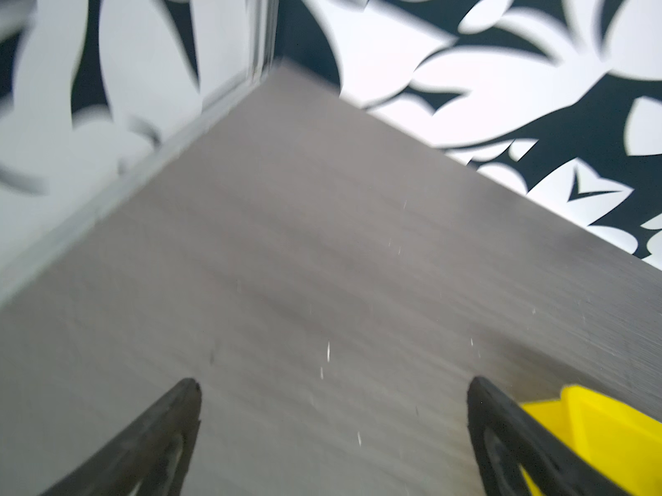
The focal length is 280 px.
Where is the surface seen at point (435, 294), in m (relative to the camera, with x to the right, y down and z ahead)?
(0.121, 0.051, 0.326)

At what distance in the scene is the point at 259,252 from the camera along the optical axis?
287 mm

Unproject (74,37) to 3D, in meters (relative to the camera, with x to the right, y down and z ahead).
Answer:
(-0.223, -0.170, 0.231)

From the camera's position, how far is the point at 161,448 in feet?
0.248

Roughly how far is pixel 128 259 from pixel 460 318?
0.344m

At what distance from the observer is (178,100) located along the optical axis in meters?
0.366

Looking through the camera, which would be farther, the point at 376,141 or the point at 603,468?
the point at 376,141

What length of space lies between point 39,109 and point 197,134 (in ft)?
0.478

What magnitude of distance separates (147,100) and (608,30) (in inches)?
23.03

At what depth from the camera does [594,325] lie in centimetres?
38.5

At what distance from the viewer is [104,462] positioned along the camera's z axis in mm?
61

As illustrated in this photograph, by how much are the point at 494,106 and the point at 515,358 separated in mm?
359

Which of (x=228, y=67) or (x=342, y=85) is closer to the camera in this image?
(x=228, y=67)

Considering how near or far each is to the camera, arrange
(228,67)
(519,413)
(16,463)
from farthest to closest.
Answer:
(228,67) → (16,463) → (519,413)

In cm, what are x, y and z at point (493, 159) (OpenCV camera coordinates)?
(28.8, -14.8, 50.0)

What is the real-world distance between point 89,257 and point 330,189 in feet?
0.851

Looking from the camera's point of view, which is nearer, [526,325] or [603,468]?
[603,468]

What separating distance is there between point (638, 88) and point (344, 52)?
415 mm

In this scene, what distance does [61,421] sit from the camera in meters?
0.182

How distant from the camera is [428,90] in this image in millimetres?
462

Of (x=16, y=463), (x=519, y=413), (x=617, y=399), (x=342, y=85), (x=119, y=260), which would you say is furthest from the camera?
(x=342, y=85)

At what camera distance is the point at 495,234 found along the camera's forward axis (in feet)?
1.381

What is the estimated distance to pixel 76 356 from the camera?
201 mm
